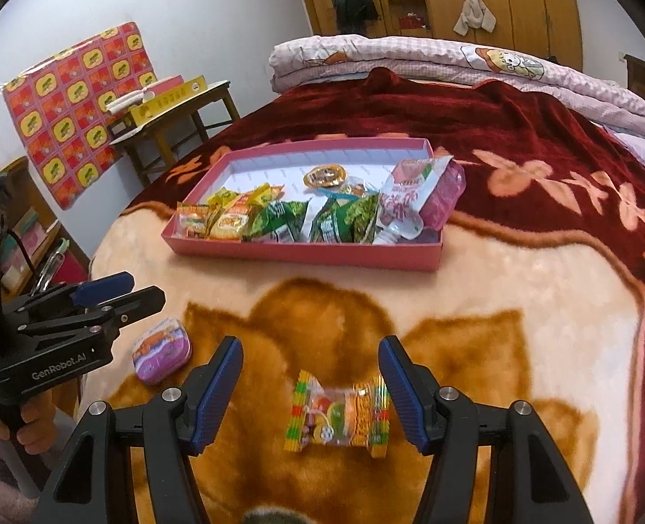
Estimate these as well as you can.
Operator: depth of the small colourful candy packet at (337, 413)
Roughly is fine.
Robot: 133 millimetres
Operator: Which is nearer to the camera, would you say: the surface at (246, 252) or the purple snack packet at (160, 349)?
Robot: the purple snack packet at (160, 349)
Operator: camera to the surface at (512, 151) longer than camera to the pink box at (303, 252)? True or false?
Robot: true
